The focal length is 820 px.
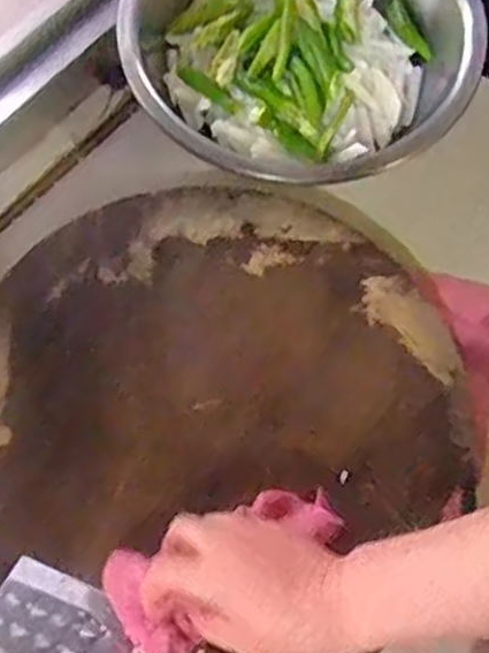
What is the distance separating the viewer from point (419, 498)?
1.883 feet

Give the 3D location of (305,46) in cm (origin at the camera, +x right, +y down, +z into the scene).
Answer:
(5.0, -23.1, 68.8)

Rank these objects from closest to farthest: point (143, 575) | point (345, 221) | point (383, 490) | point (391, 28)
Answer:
point (143, 575) → point (383, 490) → point (345, 221) → point (391, 28)

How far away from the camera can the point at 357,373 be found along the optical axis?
0.60 m

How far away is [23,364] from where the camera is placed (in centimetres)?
59.9

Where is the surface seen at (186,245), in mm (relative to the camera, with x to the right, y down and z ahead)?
(-44, -62, 633)

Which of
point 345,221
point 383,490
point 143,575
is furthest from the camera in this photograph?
point 345,221

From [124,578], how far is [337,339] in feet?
0.75

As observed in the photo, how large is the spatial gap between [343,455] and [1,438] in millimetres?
243

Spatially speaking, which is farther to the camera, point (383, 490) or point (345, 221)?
point (345, 221)

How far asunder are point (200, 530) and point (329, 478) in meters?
0.12

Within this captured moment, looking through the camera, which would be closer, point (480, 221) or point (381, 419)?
point (381, 419)

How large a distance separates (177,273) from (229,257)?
0.136 ft

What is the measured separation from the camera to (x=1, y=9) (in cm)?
237.1

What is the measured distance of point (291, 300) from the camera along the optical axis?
61.8cm

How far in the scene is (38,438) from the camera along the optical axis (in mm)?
580

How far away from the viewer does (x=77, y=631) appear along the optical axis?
50.9cm

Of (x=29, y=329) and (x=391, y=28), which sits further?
(x=391, y=28)

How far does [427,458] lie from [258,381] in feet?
0.43

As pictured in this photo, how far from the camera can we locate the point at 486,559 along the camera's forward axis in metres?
0.41

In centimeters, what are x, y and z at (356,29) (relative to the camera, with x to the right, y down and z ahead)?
(9.5, -25.2, 70.9)

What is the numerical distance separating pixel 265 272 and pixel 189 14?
0.25 meters

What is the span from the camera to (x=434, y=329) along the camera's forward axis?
0.61m
